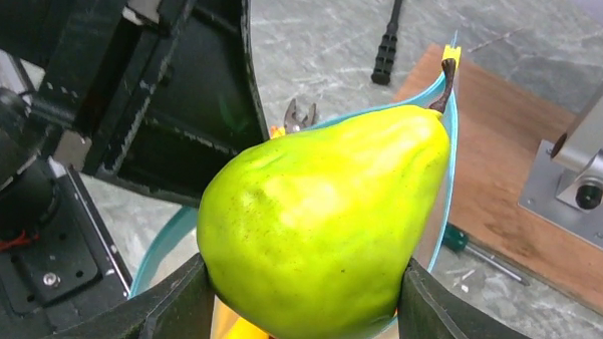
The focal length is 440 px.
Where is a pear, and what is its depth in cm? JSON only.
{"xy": [315, 205], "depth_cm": 11.9}
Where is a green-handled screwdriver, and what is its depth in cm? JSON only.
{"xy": [457, 242], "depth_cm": 42.0}
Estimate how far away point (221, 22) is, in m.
0.139
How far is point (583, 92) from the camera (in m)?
0.559
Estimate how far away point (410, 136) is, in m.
0.136
